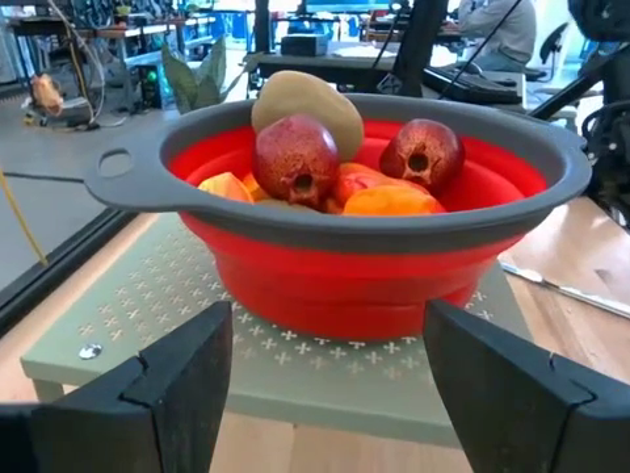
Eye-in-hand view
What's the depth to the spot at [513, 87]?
129.4 cm
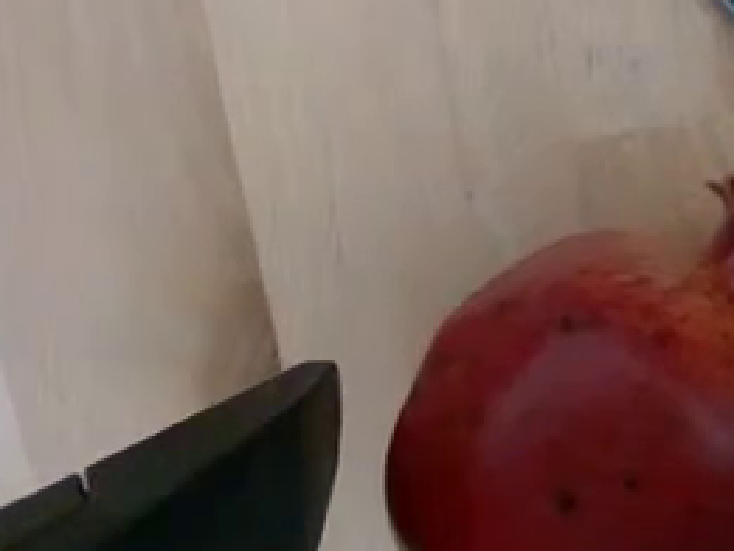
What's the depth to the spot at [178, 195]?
12.6 cm
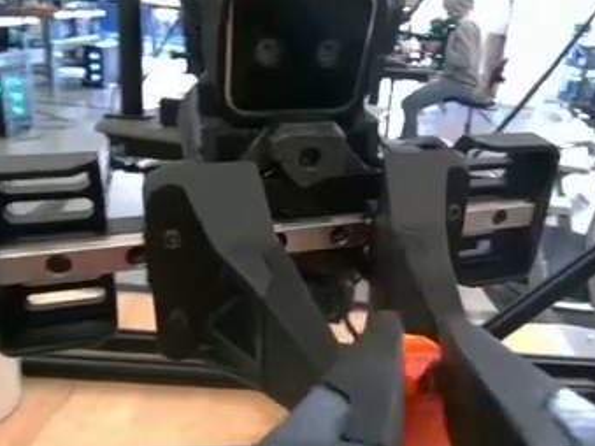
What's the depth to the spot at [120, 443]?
54.6 cm
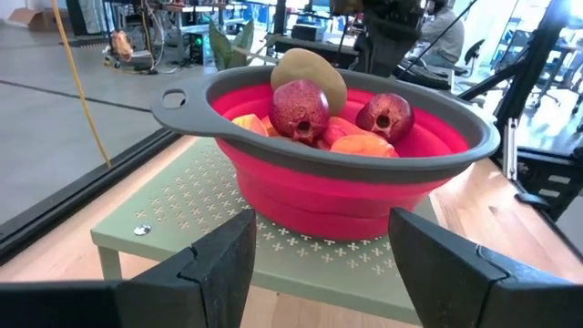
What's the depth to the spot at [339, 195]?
14.9 cm
